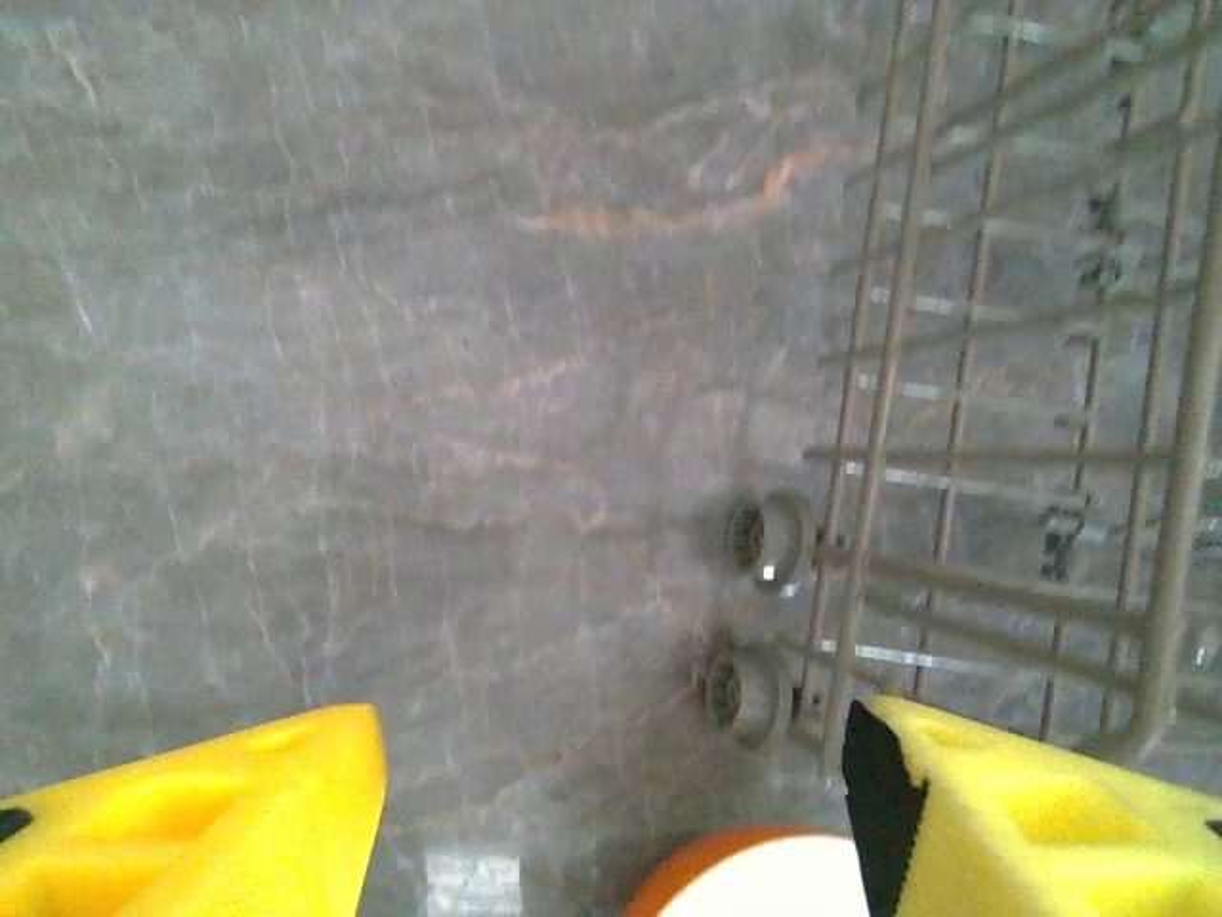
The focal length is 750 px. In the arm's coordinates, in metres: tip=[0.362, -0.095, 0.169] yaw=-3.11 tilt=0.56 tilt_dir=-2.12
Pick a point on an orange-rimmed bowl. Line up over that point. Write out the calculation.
Orange-rimmed bowl: pixel (755, 883)
Going straight down, the gripper lands at: (457, 576)
Error right in the image ~ 0.085 m
Error up in the image ~ -0.096 m
Image right, in the arm's axes = (cos(yaw), sin(yaw)) = (cos(-3.11), sin(-3.11)) = (-1.000, -0.032)
Image up, in the arm's axes = (-sin(yaw), cos(yaw)) = (0.032, -1.000)
Move = error right * image right + error up * image up = 0.085 * (-1.000, -0.032) + (-0.096) * (0.032, -1.000) = (-0.088, 0.093) m
Goal = tip + move = (0.362, -0.095) + (-0.088, 0.093) = (0.274, -0.002) m
Length of the move = sqrt((-0.088)**2 + 0.093**2) = 0.128 m
Lined up to begin with (within 0.02 m)? 0.128 >= 0.02, so no
